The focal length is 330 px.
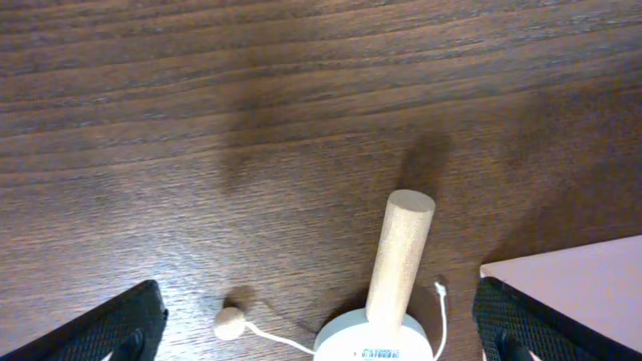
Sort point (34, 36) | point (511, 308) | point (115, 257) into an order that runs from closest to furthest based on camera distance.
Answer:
1. point (511, 308)
2. point (34, 36)
3. point (115, 257)

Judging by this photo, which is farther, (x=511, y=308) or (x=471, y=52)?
(x=471, y=52)

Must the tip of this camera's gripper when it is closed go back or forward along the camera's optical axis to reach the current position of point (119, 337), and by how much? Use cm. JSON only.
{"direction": "back", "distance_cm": 2.0}

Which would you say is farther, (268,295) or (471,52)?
(268,295)

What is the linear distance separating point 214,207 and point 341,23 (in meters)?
0.077

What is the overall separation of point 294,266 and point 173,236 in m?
0.048

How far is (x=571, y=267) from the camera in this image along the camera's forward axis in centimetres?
13.3

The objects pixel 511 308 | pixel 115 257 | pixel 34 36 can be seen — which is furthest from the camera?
pixel 115 257

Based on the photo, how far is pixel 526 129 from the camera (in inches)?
4.56

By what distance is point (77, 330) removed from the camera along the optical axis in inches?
2.57

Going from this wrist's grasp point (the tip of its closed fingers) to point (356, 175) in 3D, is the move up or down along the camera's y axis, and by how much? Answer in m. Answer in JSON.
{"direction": "up", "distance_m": 0.036}

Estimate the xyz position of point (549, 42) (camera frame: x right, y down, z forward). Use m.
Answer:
(0.075, -0.046, 0.107)

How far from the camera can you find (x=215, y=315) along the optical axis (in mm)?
136

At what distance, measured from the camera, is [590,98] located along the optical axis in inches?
4.44

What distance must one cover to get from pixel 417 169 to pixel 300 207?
4.5cm

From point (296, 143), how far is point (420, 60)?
0.164ft

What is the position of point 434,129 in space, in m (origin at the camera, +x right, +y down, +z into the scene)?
(0.040, -0.018, 0.115)

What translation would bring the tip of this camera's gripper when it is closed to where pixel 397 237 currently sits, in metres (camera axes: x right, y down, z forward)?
(0.026, -0.015, 0.011)

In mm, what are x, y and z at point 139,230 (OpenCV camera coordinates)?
(-69, 19, 122)

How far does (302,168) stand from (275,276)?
0.046 meters

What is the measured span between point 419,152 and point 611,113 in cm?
6.9

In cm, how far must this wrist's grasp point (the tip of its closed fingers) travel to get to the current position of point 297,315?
4.9

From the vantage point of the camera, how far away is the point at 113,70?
0.341 ft

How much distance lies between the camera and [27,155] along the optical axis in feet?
0.367

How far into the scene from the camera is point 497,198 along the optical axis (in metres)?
0.124

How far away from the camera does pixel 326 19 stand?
102 millimetres

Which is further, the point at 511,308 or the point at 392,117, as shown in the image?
the point at 392,117
